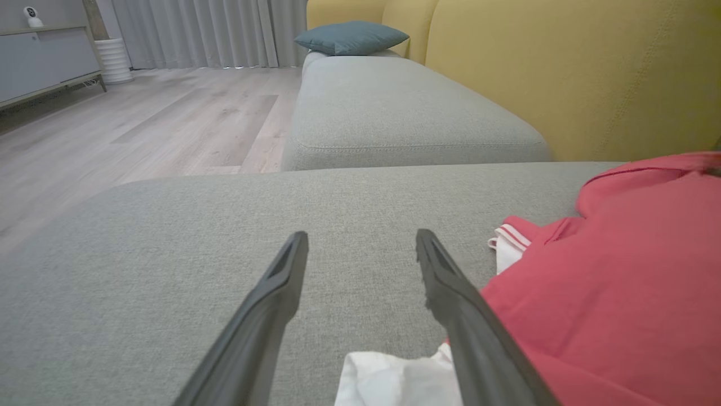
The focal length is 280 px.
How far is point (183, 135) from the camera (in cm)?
141.5
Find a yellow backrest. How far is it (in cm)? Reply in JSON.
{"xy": [599, 66], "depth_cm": 49.2}
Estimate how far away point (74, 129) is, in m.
1.48
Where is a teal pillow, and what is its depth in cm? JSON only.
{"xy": [354, 37], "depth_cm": 140.0}
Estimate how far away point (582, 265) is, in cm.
13.2
